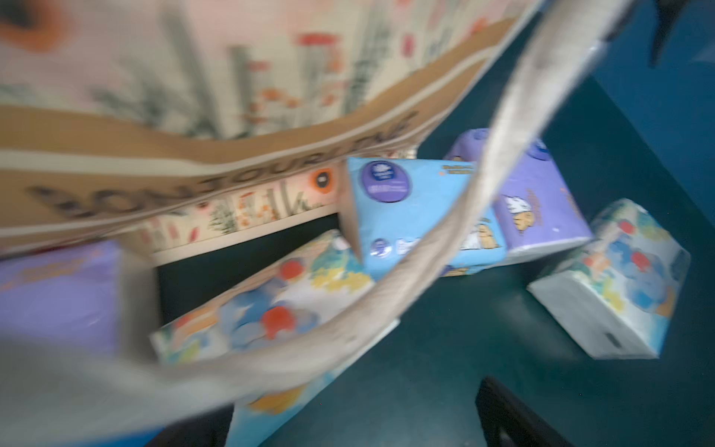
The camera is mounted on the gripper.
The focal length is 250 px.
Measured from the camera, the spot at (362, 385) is 208 mm away.
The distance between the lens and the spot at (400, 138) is 220 mm.
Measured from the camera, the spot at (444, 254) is 95 mm away.
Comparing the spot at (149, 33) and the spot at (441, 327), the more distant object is the spot at (441, 327).
